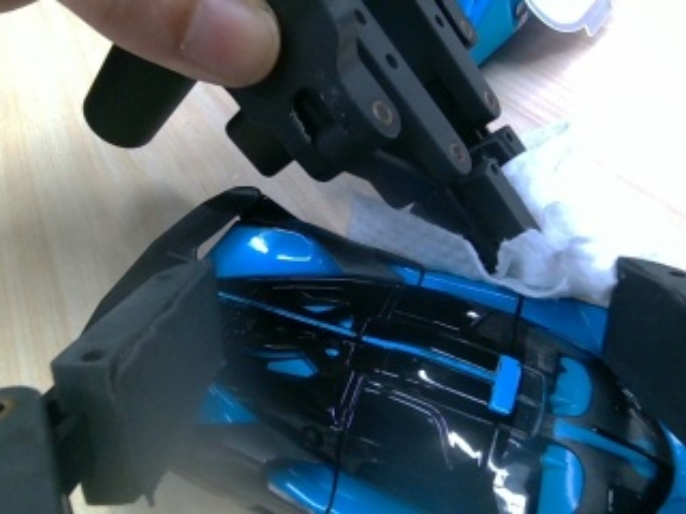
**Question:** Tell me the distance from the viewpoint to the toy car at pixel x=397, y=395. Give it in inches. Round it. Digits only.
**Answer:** 3

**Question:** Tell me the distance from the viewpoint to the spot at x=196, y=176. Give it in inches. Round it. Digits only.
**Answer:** 7

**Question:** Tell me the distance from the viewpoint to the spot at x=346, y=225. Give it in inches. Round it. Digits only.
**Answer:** 6

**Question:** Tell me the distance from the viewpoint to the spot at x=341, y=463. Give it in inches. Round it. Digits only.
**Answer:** 3

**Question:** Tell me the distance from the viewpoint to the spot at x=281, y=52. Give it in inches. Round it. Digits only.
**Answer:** 3

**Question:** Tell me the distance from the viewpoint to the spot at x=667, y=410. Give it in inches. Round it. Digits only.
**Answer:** 3

